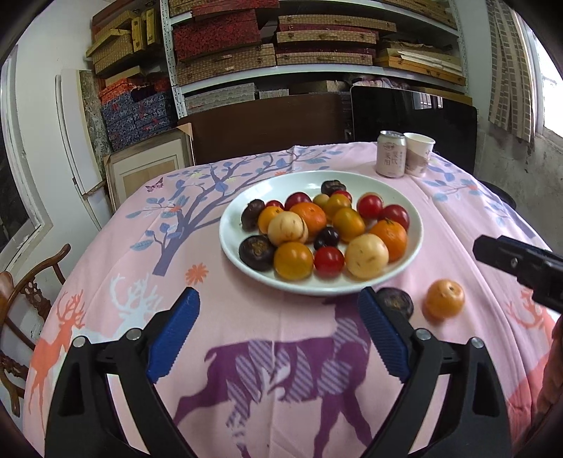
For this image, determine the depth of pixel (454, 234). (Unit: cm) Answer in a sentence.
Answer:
I'd estimate 23.4 centimeters.
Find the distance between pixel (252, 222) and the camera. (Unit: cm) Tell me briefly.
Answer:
27.2 centimeters or so.
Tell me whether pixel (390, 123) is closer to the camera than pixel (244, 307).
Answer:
no
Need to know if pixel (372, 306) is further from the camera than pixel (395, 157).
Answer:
no
